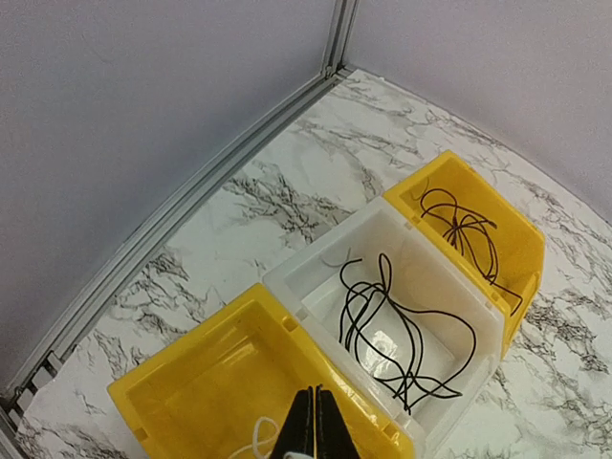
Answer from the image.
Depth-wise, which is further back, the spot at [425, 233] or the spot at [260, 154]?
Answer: the spot at [260, 154]
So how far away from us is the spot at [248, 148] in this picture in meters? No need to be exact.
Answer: 0.39 m
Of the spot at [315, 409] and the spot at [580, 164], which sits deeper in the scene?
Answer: the spot at [580, 164]
